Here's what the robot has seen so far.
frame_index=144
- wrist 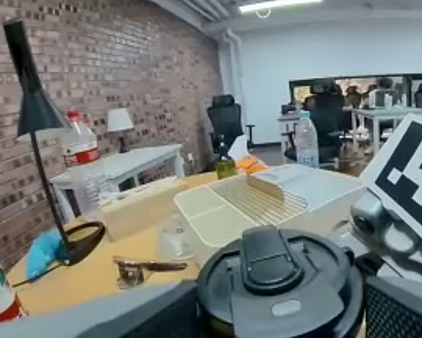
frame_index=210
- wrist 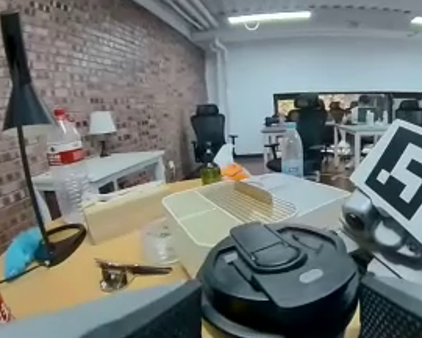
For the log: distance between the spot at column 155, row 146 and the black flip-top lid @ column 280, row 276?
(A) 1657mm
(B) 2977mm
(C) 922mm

B

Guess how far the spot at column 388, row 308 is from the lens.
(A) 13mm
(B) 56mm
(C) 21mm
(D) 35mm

B

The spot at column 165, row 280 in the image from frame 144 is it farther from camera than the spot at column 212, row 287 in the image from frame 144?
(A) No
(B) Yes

B

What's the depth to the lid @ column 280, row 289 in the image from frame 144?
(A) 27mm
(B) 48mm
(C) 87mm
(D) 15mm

C

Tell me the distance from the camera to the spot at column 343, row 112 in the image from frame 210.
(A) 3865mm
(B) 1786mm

A

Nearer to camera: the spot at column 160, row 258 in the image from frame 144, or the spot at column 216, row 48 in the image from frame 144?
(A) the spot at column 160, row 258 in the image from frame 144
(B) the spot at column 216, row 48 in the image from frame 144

A

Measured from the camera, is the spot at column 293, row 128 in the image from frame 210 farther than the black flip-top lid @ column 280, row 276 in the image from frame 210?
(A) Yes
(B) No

A

